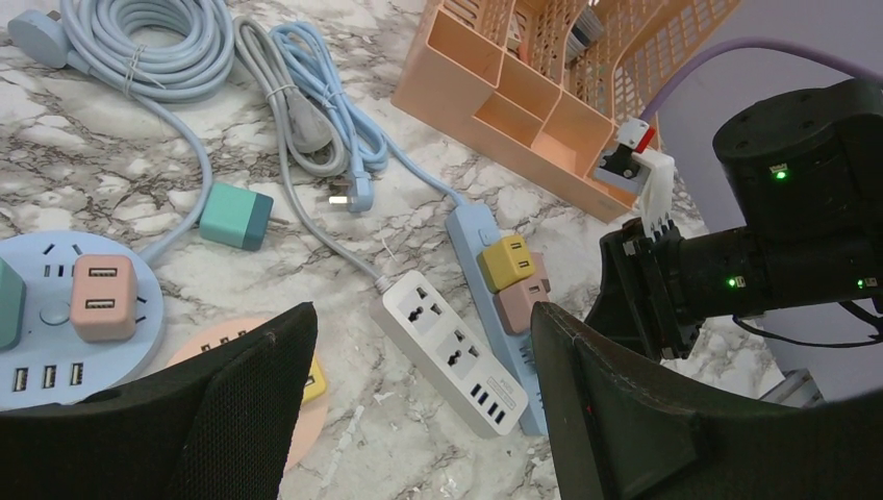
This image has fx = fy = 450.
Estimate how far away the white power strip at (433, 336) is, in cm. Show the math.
Physical span ≈ 15.7 cm
Endpoints: (390, 288), (513, 426)
Apparent span = sqrt((513 - 390)^2 + (426 - 288)^2) = 185 px
Distance from the camera = focal length * physical span / apparent span = 450 * 15.7 / 185 = 38.2 cm
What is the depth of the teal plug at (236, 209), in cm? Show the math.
Physical span ≈ 4.4 cm
Endpoints: (228, 244), (242, 188)
Apparent span = sqrt((242 - 228)^2 + (244 - 188)^2) = 58 px
Distance from the camera = focal length * physical span / apparent span = 450 * 4.4 / 58 = 34.1 cm
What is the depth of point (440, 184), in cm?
47.7
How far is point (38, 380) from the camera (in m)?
0.249
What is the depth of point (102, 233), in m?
0.316
